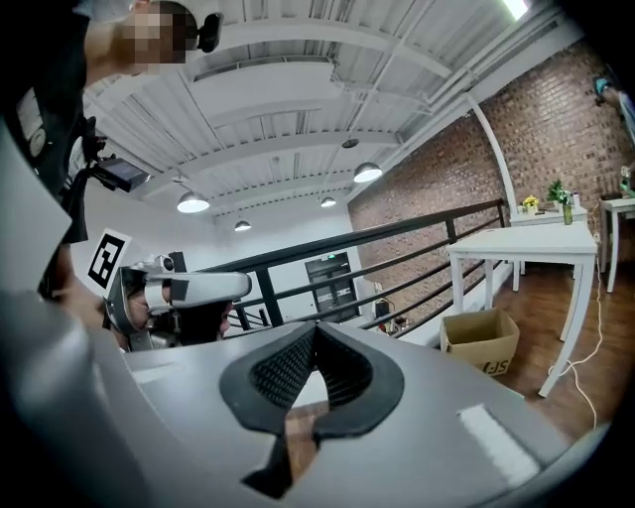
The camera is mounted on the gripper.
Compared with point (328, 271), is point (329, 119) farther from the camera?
no
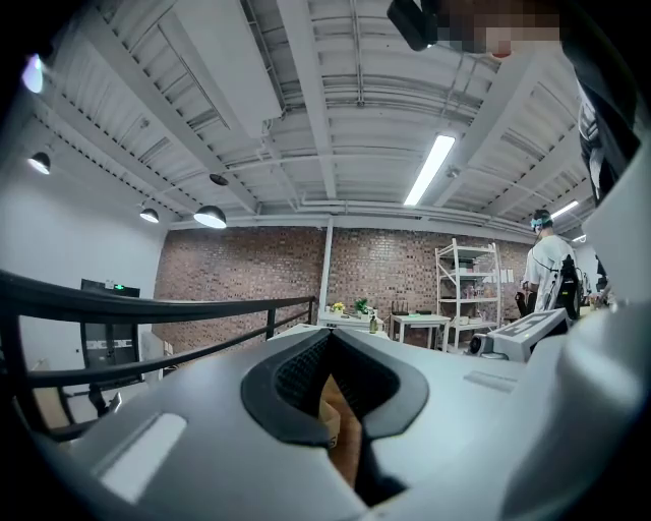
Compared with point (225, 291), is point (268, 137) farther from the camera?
no
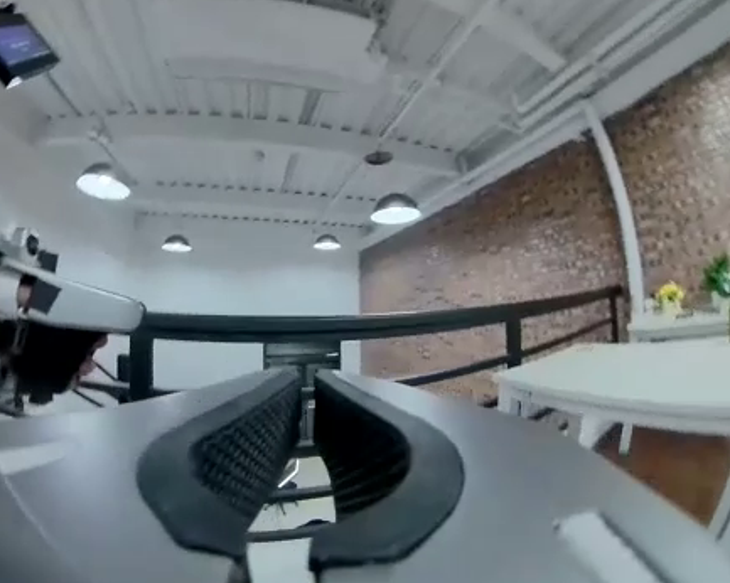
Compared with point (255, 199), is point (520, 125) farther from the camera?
no
